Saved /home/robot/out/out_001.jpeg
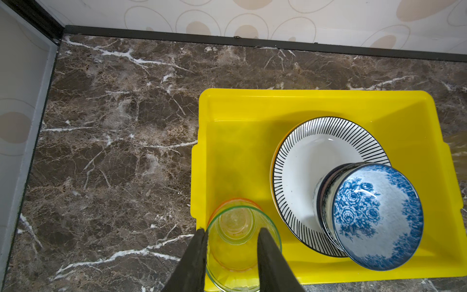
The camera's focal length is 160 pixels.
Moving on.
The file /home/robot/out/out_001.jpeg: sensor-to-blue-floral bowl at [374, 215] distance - 23.5 centimeters
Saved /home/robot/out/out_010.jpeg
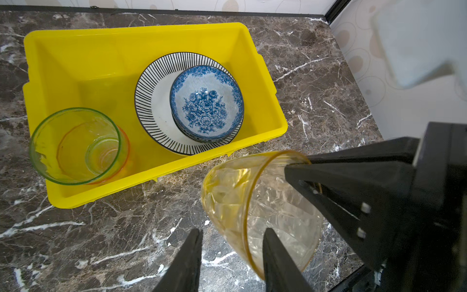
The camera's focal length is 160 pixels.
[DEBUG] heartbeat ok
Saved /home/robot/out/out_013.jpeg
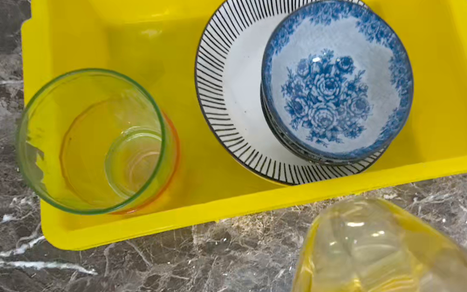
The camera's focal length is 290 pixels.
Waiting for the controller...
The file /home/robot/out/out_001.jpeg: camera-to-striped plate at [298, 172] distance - 28.5 centimeters
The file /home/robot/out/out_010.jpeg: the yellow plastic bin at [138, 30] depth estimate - 28.1 centimeters
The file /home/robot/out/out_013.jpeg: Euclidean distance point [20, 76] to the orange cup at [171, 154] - 24.9 centimeters
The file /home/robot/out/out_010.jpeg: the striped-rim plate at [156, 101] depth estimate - 31.5 centimeters
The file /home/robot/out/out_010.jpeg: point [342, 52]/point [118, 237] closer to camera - Point [118, 237]
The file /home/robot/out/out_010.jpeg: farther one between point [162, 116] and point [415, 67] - Point [415, 67]
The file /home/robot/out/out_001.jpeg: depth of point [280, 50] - 36.8 centimeters
